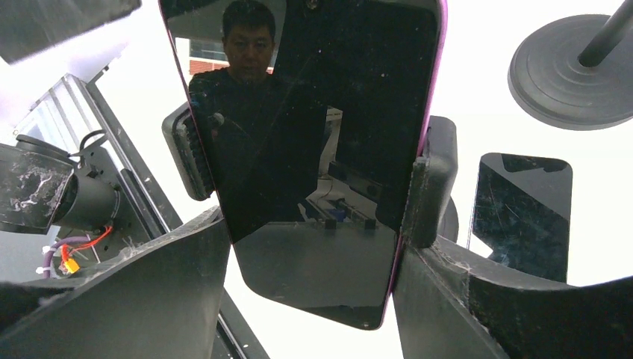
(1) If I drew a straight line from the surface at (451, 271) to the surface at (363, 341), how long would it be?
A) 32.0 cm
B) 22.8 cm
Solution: B
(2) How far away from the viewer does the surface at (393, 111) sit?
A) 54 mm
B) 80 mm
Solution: B
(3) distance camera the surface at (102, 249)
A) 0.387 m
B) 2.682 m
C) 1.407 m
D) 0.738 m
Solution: A
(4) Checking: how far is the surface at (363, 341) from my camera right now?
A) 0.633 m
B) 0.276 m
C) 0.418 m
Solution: B
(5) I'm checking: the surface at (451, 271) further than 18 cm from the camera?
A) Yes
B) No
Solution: B
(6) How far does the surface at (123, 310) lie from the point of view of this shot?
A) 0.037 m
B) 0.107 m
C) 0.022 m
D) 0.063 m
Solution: D
